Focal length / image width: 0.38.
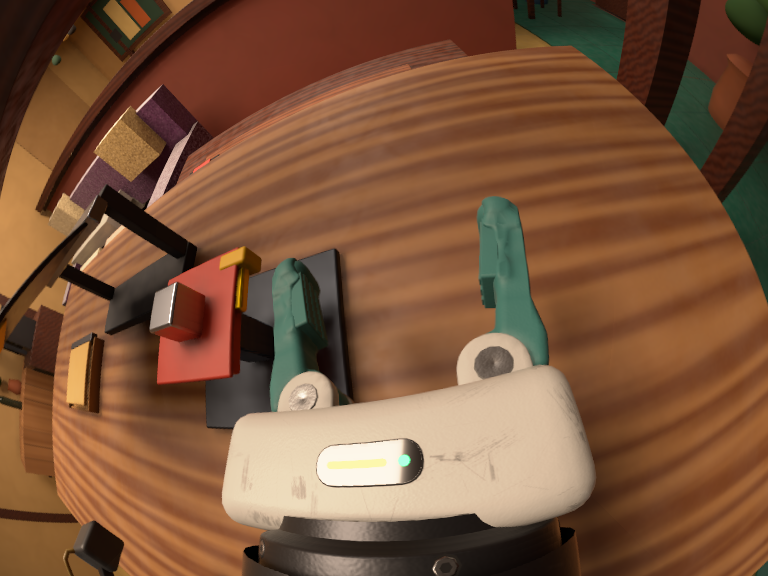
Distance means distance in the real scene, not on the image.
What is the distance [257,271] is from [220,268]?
0.83 inches

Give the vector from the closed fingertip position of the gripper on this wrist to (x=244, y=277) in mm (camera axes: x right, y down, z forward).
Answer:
(-76, 12, 19)

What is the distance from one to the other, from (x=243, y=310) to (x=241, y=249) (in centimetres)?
3.2

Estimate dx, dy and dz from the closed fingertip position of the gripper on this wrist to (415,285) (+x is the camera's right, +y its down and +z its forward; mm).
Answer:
(17, 16, 62)

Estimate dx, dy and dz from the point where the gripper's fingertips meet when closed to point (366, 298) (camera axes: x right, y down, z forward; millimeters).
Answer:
(-14, 24, 69)

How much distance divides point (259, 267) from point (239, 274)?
1.2cm

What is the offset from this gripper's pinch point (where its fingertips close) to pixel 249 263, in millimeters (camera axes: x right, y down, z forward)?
(-73, 5, 20)

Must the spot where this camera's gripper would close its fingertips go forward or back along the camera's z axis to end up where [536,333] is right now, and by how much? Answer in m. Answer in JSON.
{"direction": "back", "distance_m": 0.056}

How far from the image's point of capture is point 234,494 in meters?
0.044

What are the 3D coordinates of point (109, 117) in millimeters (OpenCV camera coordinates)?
(-2017, -1253, 1205)

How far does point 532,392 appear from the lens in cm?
4.1

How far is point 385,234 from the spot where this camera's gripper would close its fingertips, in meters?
0.086

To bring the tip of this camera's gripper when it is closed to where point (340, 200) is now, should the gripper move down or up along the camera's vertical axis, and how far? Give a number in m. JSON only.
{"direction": "up", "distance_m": 0.054}

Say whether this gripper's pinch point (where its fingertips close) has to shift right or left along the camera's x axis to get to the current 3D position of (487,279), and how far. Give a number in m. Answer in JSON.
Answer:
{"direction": "right", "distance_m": 0.028}

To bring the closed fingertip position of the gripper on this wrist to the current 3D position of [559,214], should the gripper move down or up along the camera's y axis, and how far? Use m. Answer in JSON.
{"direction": "up", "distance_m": 0.032}

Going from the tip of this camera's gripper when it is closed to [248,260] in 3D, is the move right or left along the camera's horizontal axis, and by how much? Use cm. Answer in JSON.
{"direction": "left", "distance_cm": 7.4}

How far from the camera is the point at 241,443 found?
0.171ft

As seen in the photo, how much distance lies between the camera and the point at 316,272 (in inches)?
7.92

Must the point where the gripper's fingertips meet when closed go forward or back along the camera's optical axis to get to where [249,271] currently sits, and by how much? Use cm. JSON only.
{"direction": "forward", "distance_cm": 2.5}

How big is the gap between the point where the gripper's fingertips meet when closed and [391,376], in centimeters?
8.3
